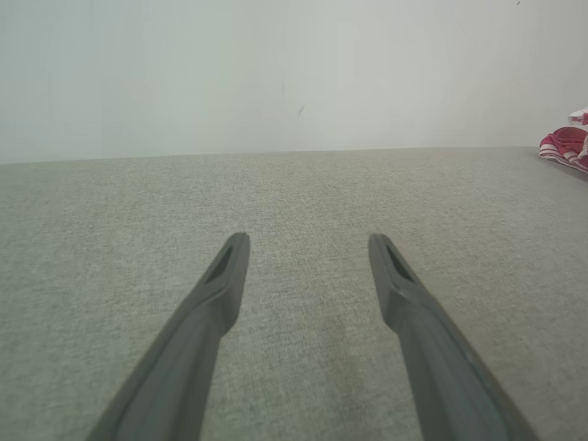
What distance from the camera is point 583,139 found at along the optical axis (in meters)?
0.361

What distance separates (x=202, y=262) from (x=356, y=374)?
9.5 cm

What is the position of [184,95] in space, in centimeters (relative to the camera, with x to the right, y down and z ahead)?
(-15.8, -18.1, 43.4)

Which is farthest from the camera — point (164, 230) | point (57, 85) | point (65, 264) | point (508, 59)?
point (508, 59)

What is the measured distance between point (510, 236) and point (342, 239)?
0.421ft

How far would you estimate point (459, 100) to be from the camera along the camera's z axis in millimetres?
579

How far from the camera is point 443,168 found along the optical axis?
0.311 metres

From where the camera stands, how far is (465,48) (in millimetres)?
524

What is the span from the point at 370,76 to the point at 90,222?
1.561 feet

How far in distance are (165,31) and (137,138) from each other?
15.2 cm

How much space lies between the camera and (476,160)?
1.150ft

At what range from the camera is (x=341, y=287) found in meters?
0.153

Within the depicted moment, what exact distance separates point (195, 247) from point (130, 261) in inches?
1.32

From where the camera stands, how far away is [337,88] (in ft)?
1.628

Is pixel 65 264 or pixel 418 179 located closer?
pixel 65 264

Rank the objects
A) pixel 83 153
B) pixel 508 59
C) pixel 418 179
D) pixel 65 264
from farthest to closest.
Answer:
pixel 508 59, pixel 83 153, pixel 418 179, pixel 65 264

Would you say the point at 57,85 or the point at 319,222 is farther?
the point at 57,85

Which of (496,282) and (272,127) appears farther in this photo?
(272,127)

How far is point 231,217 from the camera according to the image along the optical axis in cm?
19.6

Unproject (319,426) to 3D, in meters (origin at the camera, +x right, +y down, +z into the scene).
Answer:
(0.009, 0.074, 0.101)

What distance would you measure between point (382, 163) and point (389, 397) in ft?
0.802

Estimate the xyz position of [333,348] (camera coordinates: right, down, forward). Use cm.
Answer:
(1.7, 5.5, 12.5)

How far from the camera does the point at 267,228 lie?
0.618 feet
